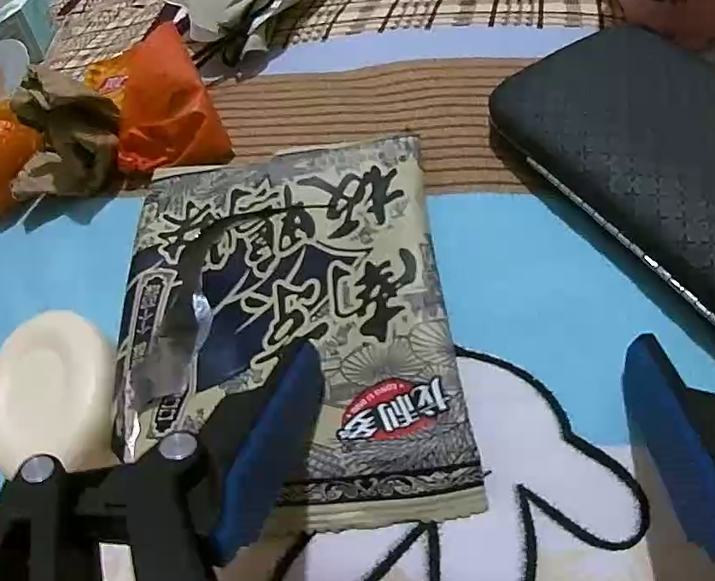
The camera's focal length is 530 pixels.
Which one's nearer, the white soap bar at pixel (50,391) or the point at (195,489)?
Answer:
the point at (195,489)
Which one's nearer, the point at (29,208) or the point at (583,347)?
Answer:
the point at (583,347)
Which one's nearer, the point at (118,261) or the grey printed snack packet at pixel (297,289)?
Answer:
the grey printed snack packet at pixel (297,289)
